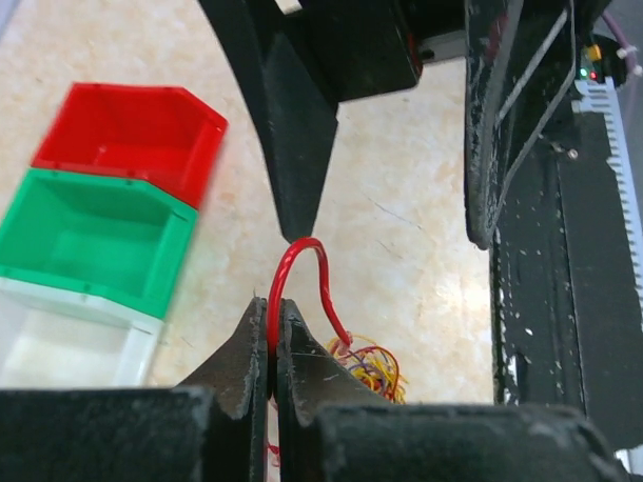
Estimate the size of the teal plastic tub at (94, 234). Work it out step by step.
Physical size ≈ 18.4 cm
Edge pixels: (8, 212), (183, 258)
Size in pixels = sqrt((183 - 8)^2 + (258 - 212)^2) = 181 px
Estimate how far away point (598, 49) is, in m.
0.513
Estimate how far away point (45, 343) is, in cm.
47.9
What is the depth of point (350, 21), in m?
0.175
